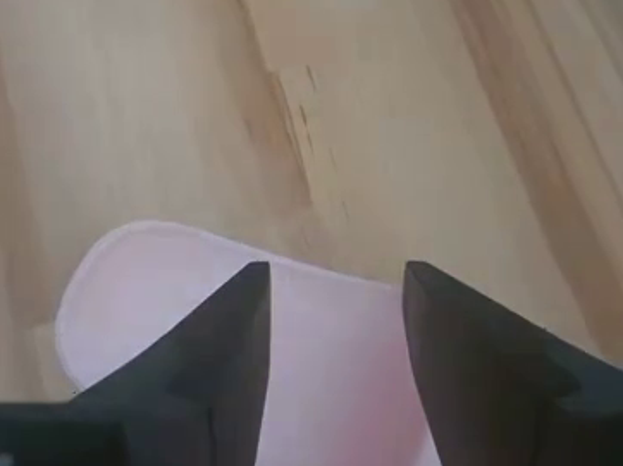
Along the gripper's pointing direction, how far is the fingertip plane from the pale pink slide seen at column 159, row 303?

9.1 centimeters

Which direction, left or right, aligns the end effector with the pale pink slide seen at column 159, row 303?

left

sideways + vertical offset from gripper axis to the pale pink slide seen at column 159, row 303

6.3 centimeters to the left and 6.4 centimeters down

